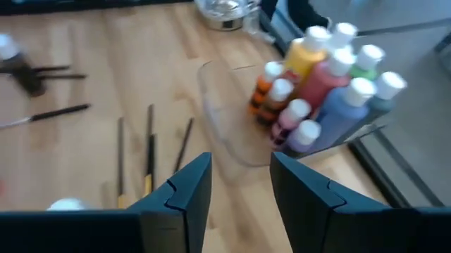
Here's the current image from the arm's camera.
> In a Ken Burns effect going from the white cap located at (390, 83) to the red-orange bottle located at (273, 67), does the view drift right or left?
left
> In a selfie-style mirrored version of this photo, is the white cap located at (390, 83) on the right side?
no
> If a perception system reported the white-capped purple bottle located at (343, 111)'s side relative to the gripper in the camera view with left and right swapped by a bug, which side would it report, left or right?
left
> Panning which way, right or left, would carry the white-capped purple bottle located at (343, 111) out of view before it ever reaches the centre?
left
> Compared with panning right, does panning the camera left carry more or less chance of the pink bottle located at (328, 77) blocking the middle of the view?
less
